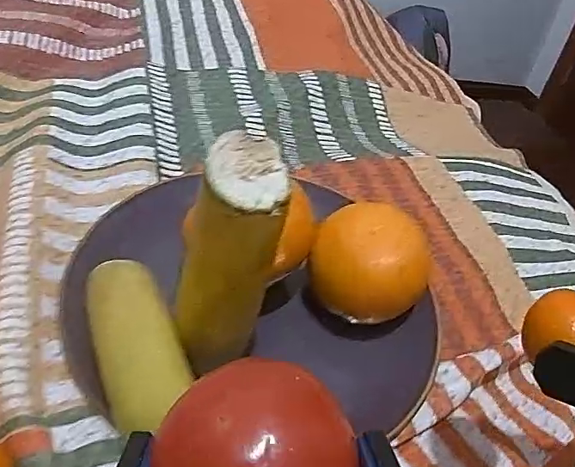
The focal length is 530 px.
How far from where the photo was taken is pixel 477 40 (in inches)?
72.43

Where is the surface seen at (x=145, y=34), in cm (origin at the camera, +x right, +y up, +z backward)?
(-12.4, 18.3, -44.3)

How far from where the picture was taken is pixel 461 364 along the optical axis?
9.91 inches

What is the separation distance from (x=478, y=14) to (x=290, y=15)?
151.3cm

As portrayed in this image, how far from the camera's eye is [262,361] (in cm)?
11.2

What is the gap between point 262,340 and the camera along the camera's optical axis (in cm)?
26.1

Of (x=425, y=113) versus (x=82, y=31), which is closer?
(x=82, y=31)

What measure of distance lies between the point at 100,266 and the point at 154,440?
5.91 inches

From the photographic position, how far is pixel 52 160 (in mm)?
314

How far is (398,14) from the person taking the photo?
1452 mm

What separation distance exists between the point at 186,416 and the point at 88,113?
1.071 feet

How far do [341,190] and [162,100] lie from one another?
0.505 feet

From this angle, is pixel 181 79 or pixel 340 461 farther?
pixel 181 79

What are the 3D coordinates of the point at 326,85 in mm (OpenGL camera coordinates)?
(35, 133, -462)

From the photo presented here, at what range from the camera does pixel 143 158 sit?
0.34 m

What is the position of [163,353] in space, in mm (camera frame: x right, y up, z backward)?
(-49, -46, -200)

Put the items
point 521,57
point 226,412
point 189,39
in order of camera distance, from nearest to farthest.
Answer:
point 226,412, point 189,39, point 521,57

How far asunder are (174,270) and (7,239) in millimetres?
94

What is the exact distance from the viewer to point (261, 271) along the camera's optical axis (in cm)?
20.1

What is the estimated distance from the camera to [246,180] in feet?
0.59

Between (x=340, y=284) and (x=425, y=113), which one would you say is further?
(x=425, y=113)

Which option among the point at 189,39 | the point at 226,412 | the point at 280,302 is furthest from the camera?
the point at 189,39

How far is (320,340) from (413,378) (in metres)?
0.05
